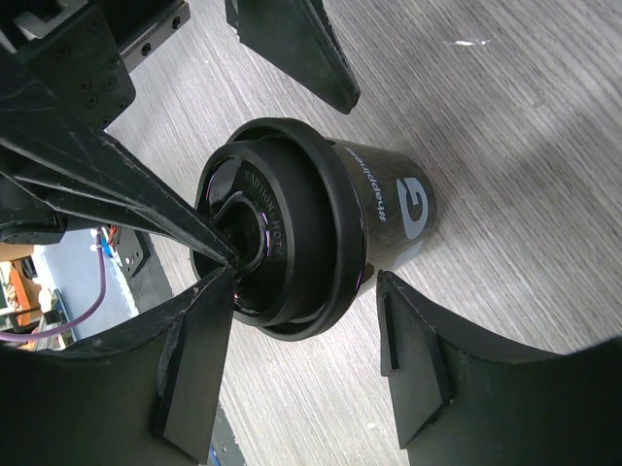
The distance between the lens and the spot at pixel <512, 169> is 7 inches.
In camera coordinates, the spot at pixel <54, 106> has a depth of 4 inches.
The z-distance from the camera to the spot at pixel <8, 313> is 114 inches.
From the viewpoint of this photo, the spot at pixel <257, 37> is 7 inches away.
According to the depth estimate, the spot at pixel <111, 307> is 22 inches from the camera.
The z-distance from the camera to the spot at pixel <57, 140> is 4 inches.
